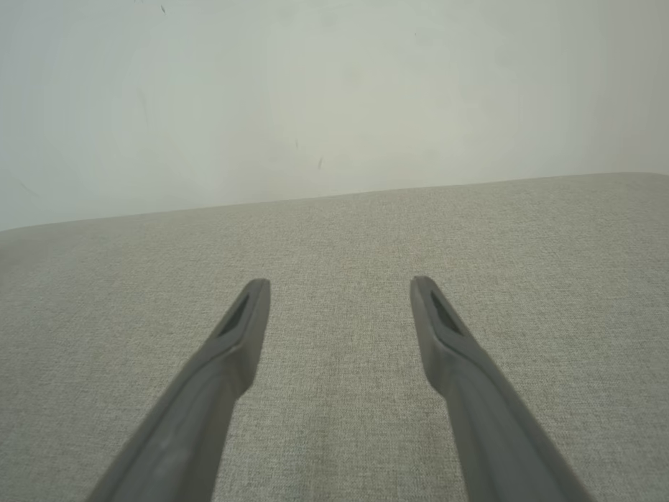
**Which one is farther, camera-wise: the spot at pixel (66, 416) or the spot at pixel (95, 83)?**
the spot at pixel (95, 83)

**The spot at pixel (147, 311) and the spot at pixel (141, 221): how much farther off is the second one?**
19.2 centimeters

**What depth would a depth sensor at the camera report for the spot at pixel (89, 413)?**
20.4 centimeters

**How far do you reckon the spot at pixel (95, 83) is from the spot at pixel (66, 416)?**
58.2 centimeters

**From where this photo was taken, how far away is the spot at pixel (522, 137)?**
53.5 centimeters

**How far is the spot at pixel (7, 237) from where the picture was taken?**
49.4 centimeters

